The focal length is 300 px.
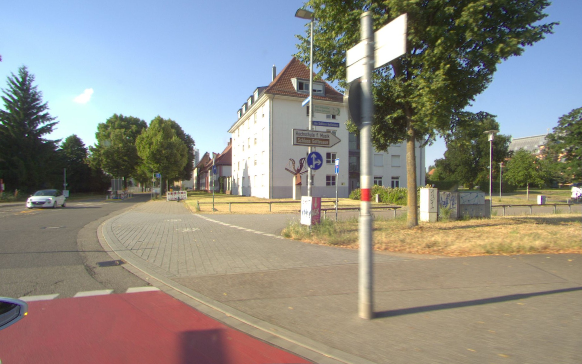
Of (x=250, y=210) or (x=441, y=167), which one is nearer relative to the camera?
(x=250, y=210)

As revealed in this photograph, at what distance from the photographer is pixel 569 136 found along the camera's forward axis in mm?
55057

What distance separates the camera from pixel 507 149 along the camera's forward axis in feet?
207

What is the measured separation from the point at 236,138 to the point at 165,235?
43.9 meters

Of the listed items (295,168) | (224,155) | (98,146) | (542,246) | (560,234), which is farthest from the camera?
(224,155)

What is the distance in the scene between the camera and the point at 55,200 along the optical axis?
78.0ft

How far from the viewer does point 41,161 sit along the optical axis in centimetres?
4361

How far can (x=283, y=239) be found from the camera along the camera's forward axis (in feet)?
29.3

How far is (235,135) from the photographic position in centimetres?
5459

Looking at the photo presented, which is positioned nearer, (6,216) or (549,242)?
(549,242)

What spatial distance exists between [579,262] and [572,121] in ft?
228

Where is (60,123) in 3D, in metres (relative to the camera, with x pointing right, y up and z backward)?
(-35.76, 9.58, -46.03)

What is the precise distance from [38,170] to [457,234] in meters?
54.0

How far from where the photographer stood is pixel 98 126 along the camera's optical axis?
68.2m

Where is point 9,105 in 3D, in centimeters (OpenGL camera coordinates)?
(-4158, 1157, -4386)

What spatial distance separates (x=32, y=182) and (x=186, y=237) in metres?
47.3

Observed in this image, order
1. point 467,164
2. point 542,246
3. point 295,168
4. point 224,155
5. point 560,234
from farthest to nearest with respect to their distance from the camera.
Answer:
point 224,155, point 467,164, point 295,168, point 560,234, point 542,246

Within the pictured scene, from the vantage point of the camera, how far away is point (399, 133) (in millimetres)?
10131

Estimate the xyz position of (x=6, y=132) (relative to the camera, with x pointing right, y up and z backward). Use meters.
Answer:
(-40.36, 7.44, -42.11)

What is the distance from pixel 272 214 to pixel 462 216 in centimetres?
1008

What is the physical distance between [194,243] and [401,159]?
124ft

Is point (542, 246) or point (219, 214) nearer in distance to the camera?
point (542, 246)

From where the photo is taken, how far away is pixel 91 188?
6582cm
